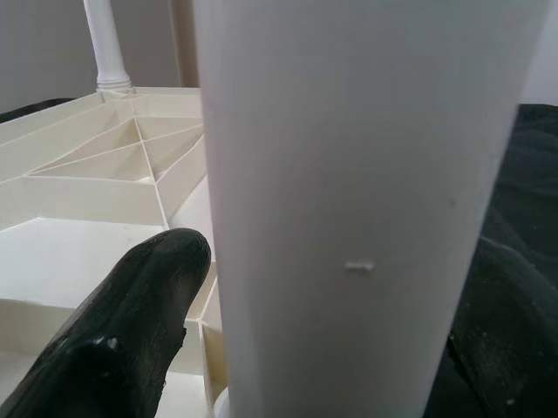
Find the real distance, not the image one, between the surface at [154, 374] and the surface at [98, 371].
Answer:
0.5 in
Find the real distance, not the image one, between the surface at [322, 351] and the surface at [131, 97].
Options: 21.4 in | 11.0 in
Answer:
21.4 in
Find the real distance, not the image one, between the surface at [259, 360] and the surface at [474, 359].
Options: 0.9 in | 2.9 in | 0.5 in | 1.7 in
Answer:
1.7 in
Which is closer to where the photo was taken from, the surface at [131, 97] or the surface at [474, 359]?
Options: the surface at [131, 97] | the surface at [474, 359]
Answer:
the surface at [474, 359]
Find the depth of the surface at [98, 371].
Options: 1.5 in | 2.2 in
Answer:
2.2 in
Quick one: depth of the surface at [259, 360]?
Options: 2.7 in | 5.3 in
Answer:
2.7 in
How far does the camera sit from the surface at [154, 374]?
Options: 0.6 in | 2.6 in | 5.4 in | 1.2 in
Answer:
2.6 in
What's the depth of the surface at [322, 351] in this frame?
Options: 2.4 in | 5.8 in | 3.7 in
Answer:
2.4 in
